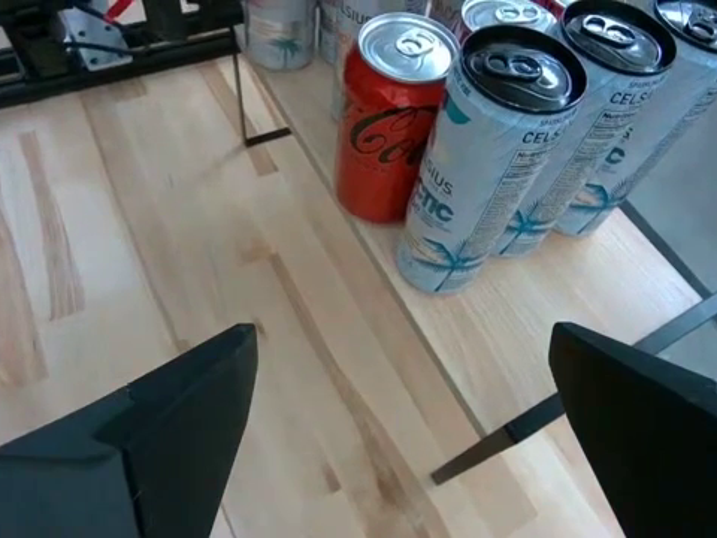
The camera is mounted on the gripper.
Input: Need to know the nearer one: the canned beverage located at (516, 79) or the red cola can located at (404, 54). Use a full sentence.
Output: In the comparison between the canned beverage located at (516, 79) and the red cola can located at (404, 54), the closer to the camera is the canned beverage.
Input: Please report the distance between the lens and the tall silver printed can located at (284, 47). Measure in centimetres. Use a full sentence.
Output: The distance between the lens and the tall silver printed can located at (284, 47) is 37.6 cm.
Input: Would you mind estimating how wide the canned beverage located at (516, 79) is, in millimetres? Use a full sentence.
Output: The canned beverage located at (516, 79) measures 50 mm across.
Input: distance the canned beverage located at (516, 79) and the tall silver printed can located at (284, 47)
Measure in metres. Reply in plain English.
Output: Straight-line distance, the canned beverage located at (516, 79) to the tall silver printed can located at (284, 47): 0.239 m.
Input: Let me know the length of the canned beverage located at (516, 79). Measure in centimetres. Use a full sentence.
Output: Measured end to end, the canned beverage located at (516, 79) is approximately 15.9 cm.
